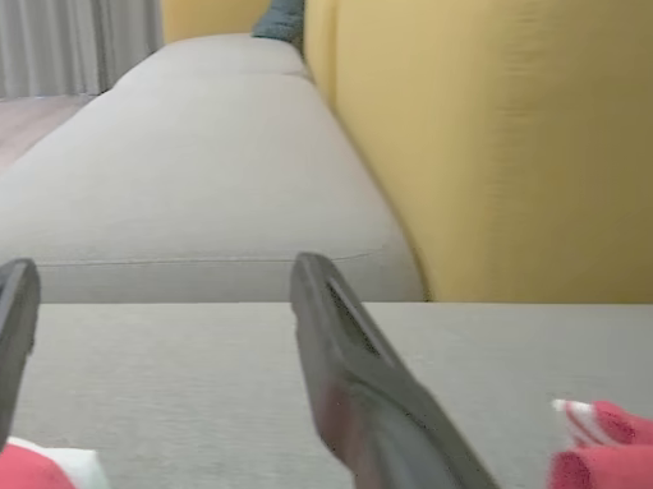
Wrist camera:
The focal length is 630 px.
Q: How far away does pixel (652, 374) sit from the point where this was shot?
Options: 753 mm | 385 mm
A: 385 mm
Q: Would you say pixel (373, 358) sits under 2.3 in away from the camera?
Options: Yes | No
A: No
